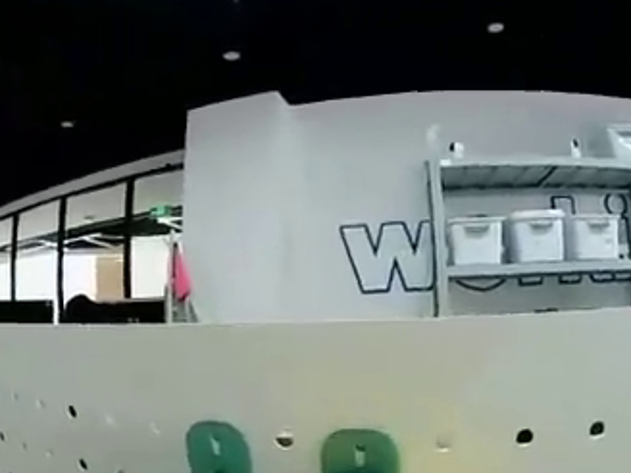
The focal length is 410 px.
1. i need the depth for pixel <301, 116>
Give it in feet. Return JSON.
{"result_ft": 9.2}
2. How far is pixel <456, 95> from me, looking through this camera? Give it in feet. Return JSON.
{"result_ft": 8.4}
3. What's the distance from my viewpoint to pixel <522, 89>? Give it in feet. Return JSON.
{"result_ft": 8.1}
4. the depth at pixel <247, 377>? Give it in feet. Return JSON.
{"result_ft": 0.4}
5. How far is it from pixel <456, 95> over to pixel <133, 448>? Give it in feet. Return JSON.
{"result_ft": 9.3}
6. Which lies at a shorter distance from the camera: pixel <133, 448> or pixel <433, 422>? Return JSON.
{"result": "pixel <433, 422>"}
